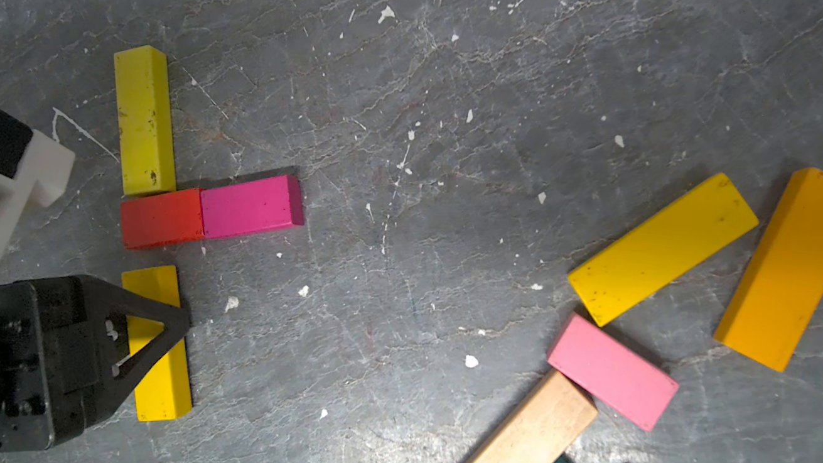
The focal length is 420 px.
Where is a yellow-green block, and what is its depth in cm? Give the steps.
Position in the image: (142, 73)
Endpoints: (139, 47), (150, 193)
Span in the image = sqrt((150 - 139)**2 + (193 - 47)**2) = 146 px
Physical span ~ 9.0 cm
Depth = focal length * physical span / span in the image = 420 * 9.0 / 146 = 25.9 cm
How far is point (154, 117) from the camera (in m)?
0.271
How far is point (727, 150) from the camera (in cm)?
22.7
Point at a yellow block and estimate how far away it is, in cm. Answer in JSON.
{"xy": [820, 209], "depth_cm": 20.5}
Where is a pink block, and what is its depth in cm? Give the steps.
Position in the image: (590, 356)
Endpoints: (596, 396), (628, 349)
Span in the image = sqrt((628 - 596)**2 + (396 - 349)**2) = 57 px
Physical span ~ 2.9 cm
Depth = focal length * physical span / span in the image = 420 * 2.9 / 57 = 21.4 cm
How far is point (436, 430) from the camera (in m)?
0.251
